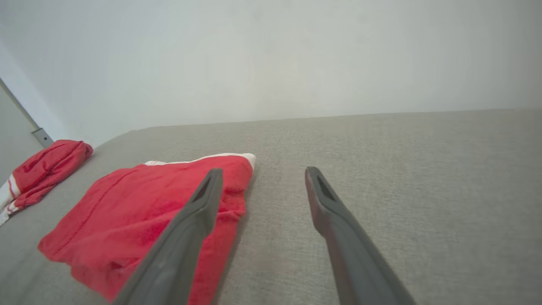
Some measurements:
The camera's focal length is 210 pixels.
Operator: the camera and the garment at pixel (x=144, y=212) more than 14 in apart? Don't guess: give missing if it isn't shown.
Robot: no
